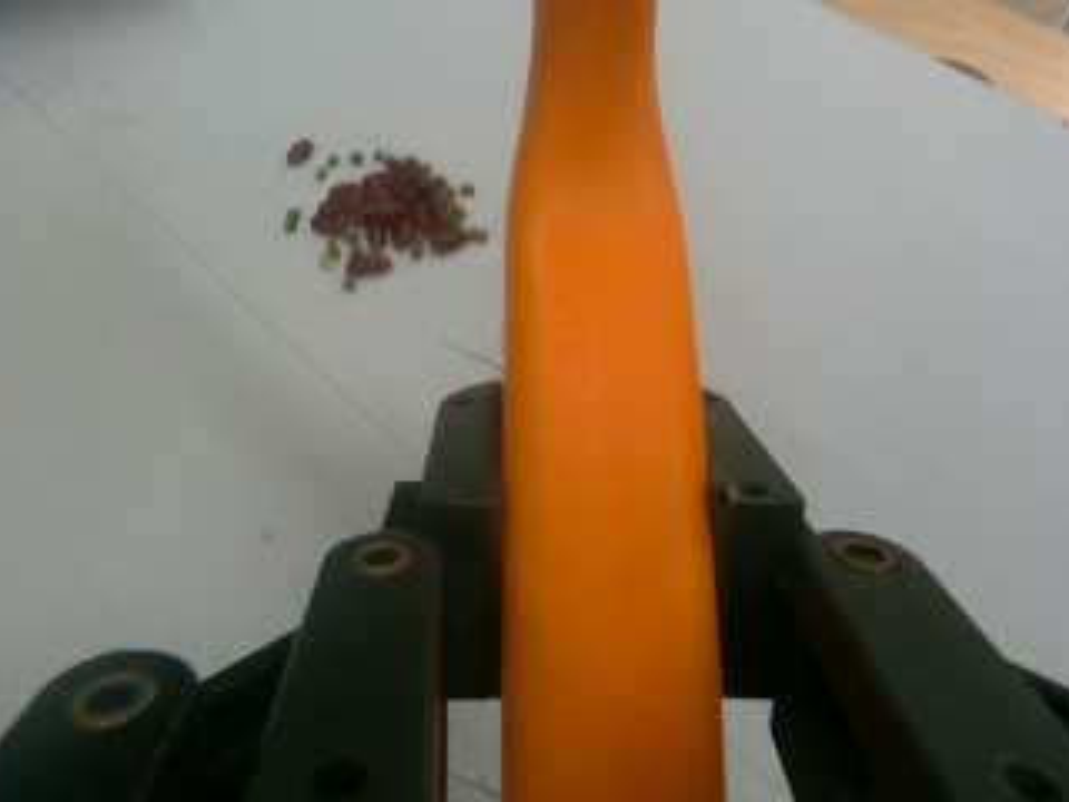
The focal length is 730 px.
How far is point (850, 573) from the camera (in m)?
0.069
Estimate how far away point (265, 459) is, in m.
0.226
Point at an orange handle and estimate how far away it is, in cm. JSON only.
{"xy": [609, 586], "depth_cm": 7.5}
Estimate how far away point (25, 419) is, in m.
0.232
